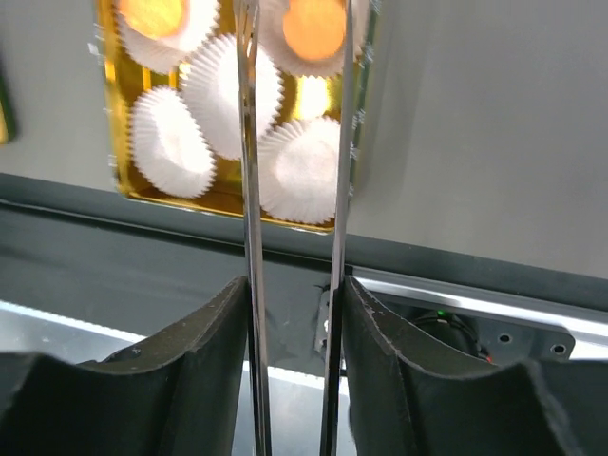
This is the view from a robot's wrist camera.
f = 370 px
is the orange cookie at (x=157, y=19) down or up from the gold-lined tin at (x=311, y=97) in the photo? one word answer Up
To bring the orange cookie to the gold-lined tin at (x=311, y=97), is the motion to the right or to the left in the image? Right
